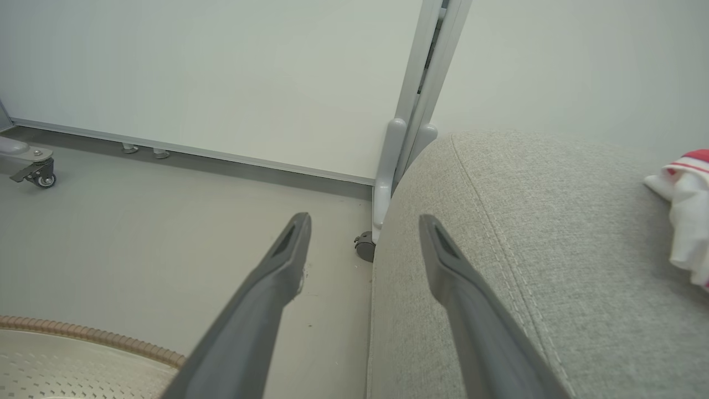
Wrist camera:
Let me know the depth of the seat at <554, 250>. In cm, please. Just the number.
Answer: 15.2
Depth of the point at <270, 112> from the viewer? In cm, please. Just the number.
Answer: 58.4
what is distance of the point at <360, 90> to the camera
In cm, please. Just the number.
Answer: 54.3
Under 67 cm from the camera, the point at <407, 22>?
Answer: Yes.
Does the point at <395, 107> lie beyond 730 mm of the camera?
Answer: No.
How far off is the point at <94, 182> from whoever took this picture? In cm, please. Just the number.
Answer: 61.6
